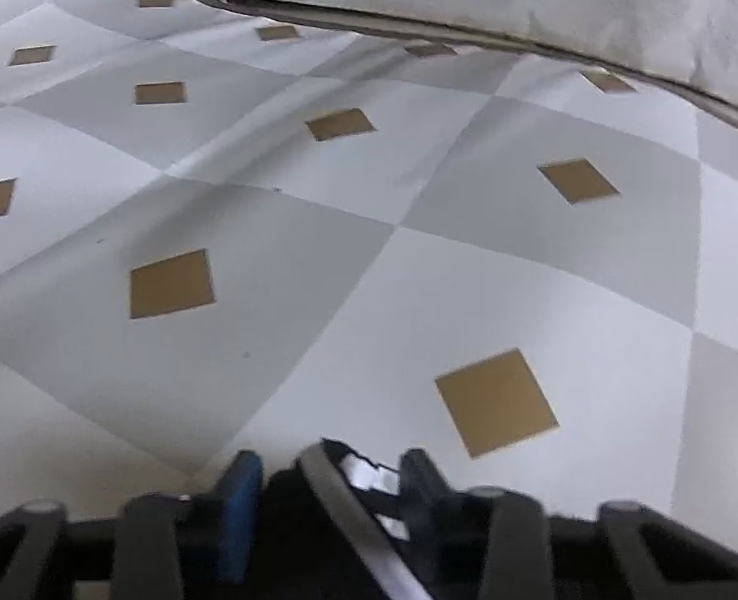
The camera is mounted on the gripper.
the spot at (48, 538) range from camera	71mm
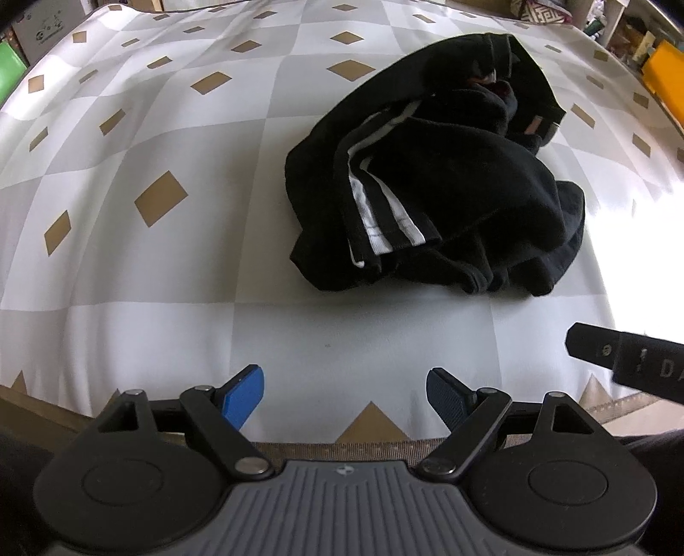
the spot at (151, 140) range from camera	262mm
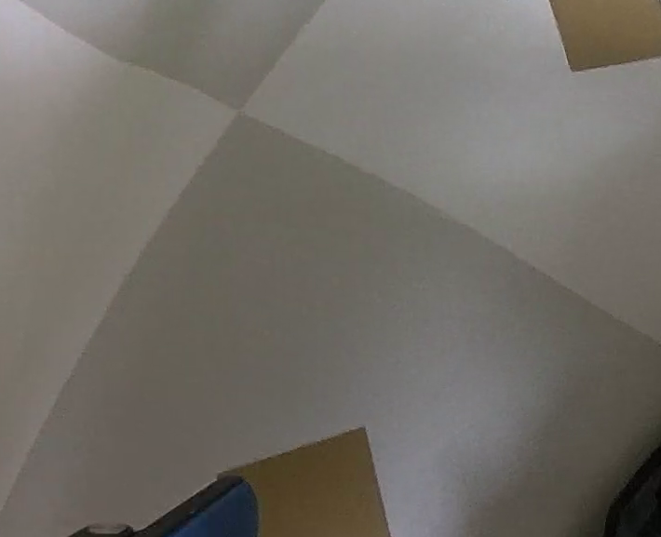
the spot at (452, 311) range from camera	176mm
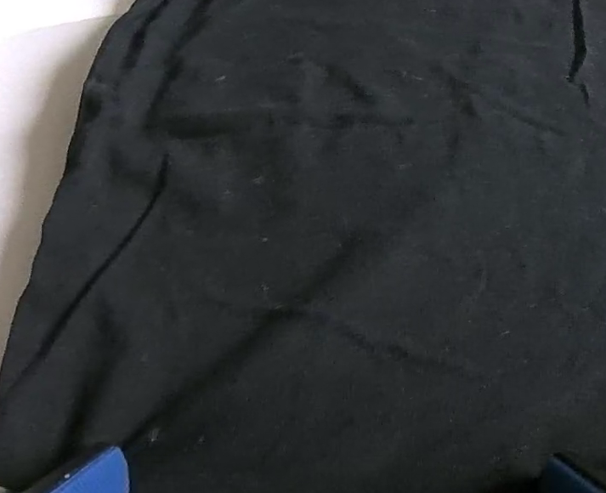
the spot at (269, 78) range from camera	204mm
